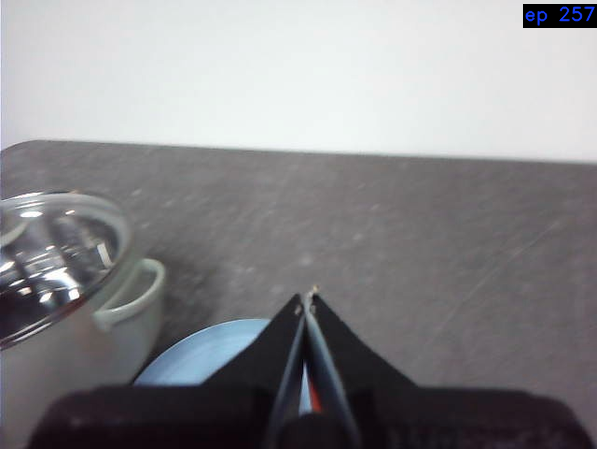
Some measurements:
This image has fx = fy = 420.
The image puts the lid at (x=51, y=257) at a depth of 18.2 in.
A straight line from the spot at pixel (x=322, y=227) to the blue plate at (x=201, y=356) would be 10.4 in long.
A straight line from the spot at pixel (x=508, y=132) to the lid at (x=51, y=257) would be 28.5 in long.
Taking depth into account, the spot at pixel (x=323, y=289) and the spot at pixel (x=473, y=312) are 6.8 in apart.
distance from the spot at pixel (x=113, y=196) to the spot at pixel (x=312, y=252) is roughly 15.3 in
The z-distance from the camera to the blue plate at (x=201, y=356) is 17.1 in.
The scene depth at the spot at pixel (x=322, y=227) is 24.6 in.
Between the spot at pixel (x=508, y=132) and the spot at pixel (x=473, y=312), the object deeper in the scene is the spot at pixel (x=508, y=132).
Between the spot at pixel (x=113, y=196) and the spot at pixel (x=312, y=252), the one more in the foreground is the spot at pixel (x=312, y=252).
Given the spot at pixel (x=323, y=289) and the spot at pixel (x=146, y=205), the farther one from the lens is the spot at pixel (x=146, y=205).
